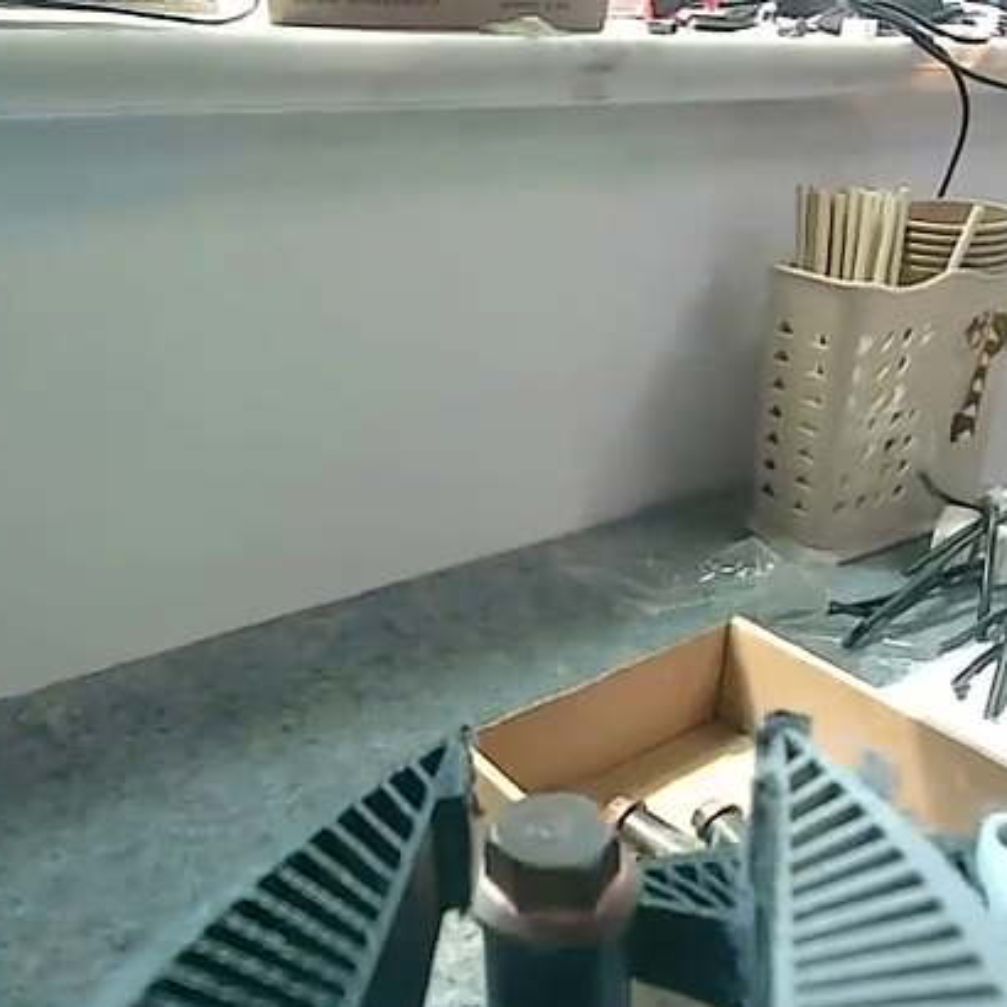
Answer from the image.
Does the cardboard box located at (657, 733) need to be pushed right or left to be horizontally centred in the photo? left
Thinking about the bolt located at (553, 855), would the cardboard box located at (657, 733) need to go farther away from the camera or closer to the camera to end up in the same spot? closer
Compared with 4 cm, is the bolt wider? no
